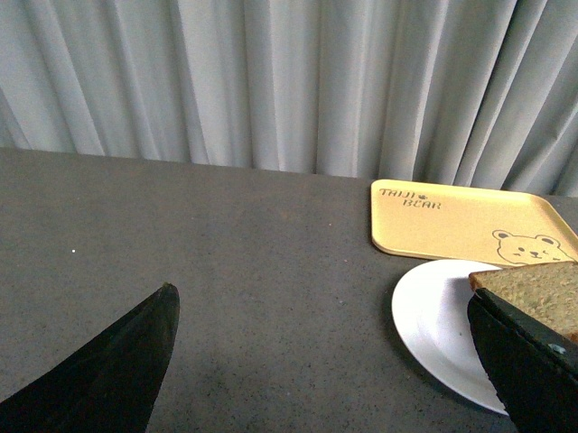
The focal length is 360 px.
**Question:** Measure how much further back the surface at <342, 87> is relative to the surface at <446, 245>. Measure in inches. Digits only.
**Answer:** 3.8

**Question:** Tell me the distance from the camera to the plate at <433, 317>. Measure in inches. Digits only.
**Answer:** 15.9

**Question:** Can you tell how far the surface at <275, 258> is from the camera in inches? Digits only.
**Answer:** 19.7

**Question:** Distance of the surface at <287, 335> from the lens in inches? Digits only.
**Answer:** 15.2

**Question:** The surface at <207, 227> is how far from the camera in inches? Digits only.
**Answer:** 22.3

